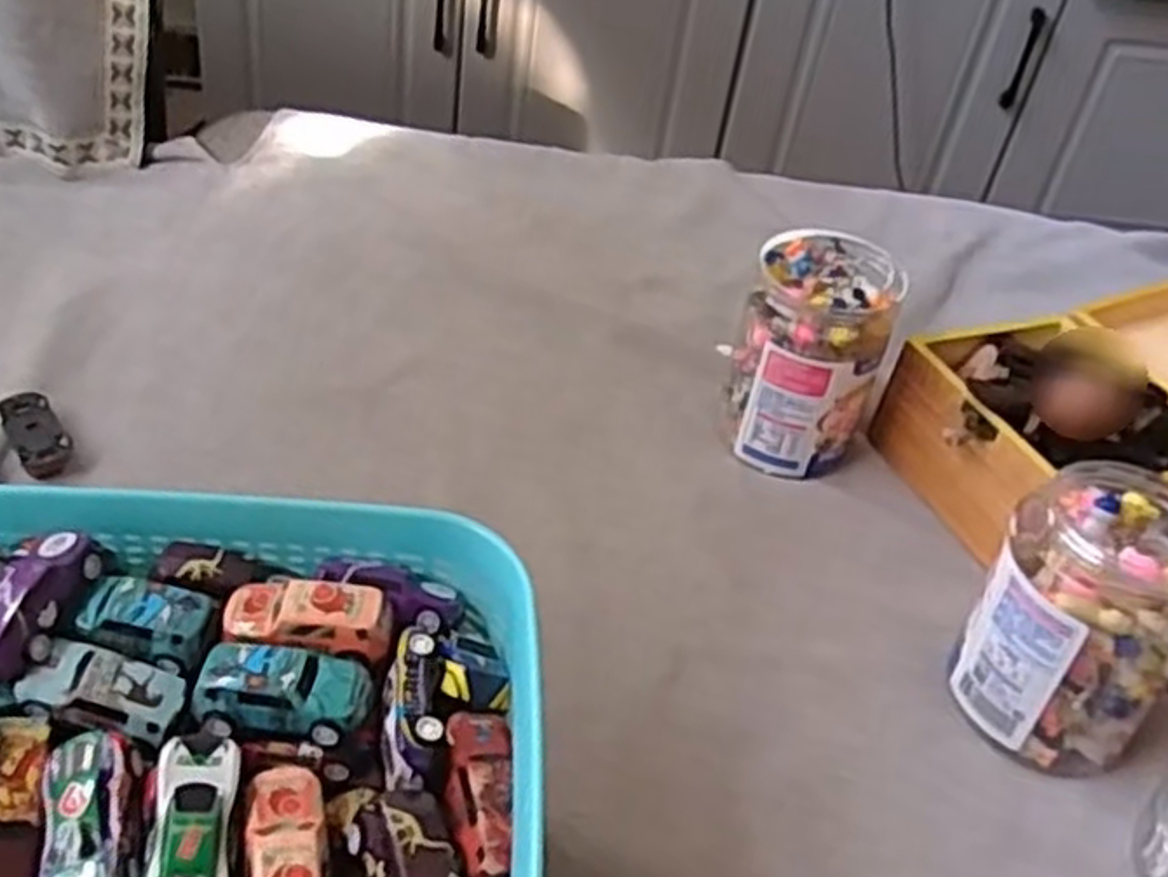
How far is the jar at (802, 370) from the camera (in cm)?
67.3
